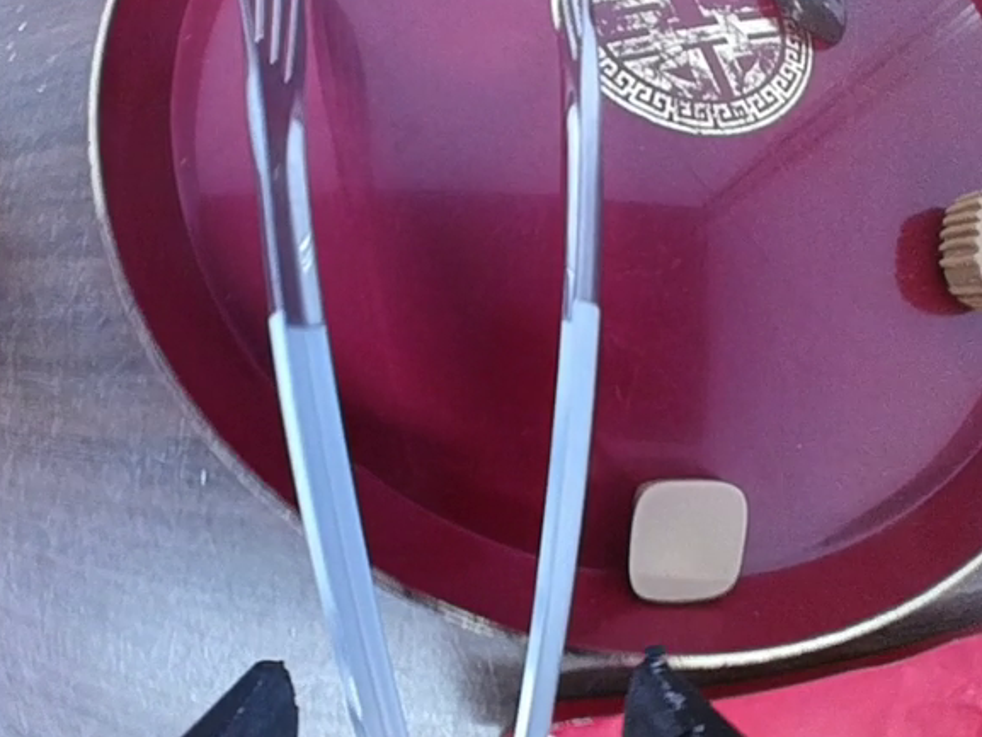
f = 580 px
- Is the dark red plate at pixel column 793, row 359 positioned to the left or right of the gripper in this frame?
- right
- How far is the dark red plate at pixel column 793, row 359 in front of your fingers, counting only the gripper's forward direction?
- around 5.0 cm
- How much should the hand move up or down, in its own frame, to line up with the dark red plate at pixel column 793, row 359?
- up 4.4 cm
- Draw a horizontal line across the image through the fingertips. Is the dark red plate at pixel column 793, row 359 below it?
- no
